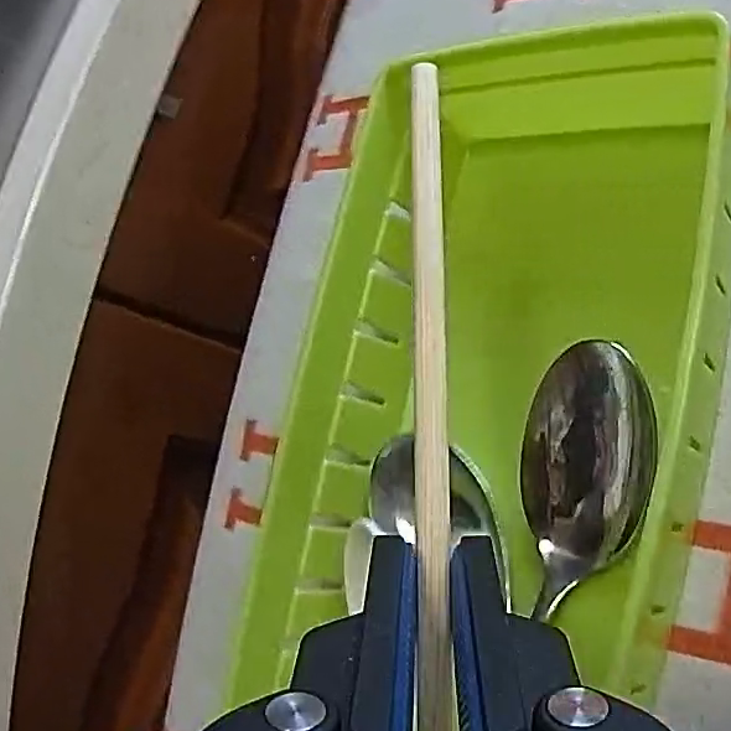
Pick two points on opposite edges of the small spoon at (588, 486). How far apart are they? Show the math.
Physical span ≈ 6.1 cm
Edges: (588, 341), (588, 576)
Apparent span = 576 - 341 = 235 px
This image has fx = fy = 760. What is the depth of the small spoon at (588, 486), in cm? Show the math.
Distance from the camera = focal length · physical span / apparent span = 760 · 6.1 / 235 = 19.7 cm
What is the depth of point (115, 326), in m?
0.326
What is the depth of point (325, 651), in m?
0.092
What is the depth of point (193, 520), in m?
0.375
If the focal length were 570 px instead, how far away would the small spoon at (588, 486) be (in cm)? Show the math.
Distance from the camera = focal length · physical span / apparent span = 570 · 6.1 / 235 = 14.8 cm
